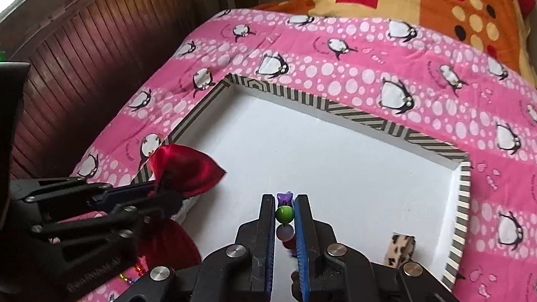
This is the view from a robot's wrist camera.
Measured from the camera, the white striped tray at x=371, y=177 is 25cm away.
